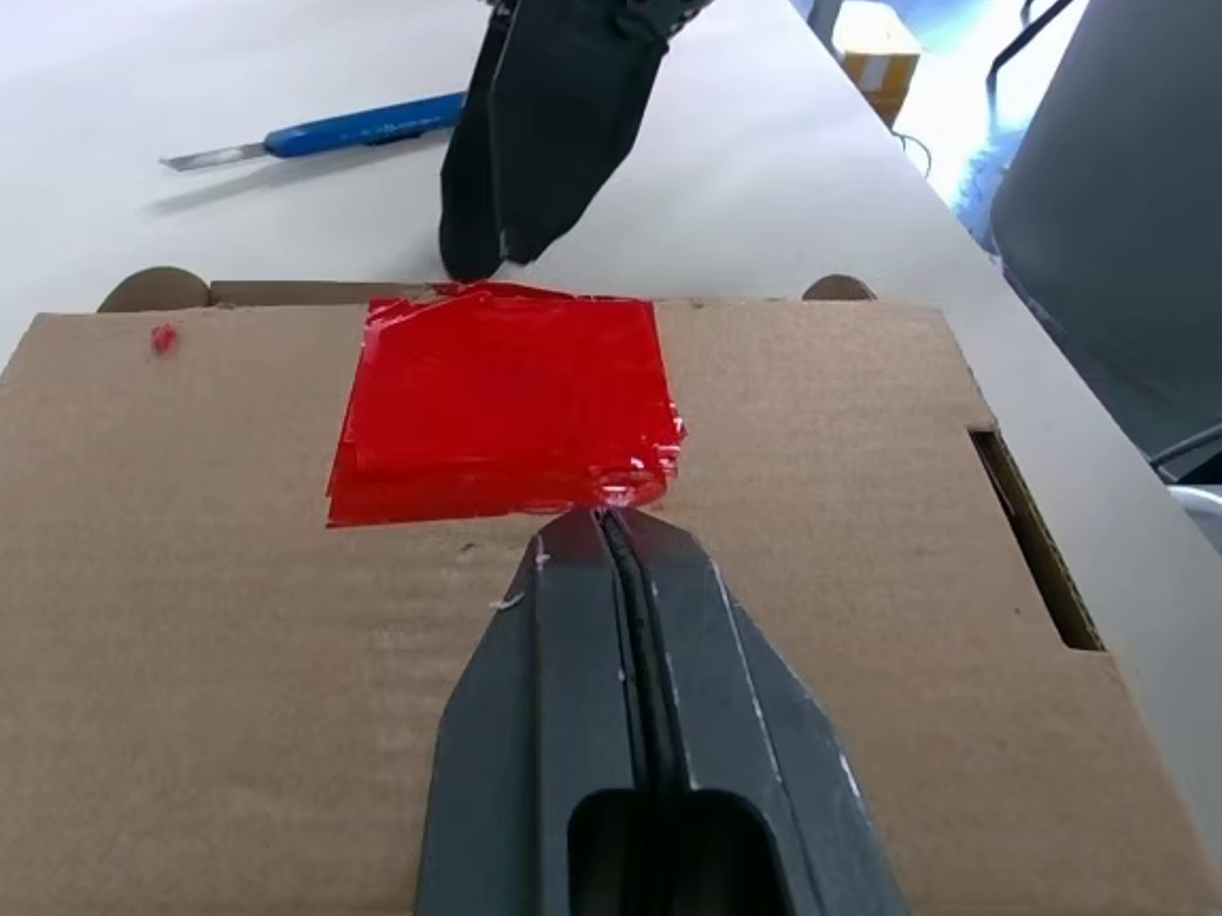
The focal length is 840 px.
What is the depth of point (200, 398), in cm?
12.7
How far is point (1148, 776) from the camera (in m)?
0.090
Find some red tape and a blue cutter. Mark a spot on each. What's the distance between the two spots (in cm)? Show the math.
Red tape: pixel (504, 404), depth ≈ 12.4 cm
Blue cutter: pixel (313, 134), depth ≈ 26.0 cm
Difference in the image plane ≈ 11.7 cm
Depth difference = 26.0 - 12.4 = 13.6 cm
Total distance = sqrt(difference in the image plane^2 + depth difference^2) = sqrt(11.7^2 + 13.6^2) = 17.9 cm
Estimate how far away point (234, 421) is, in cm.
12.4
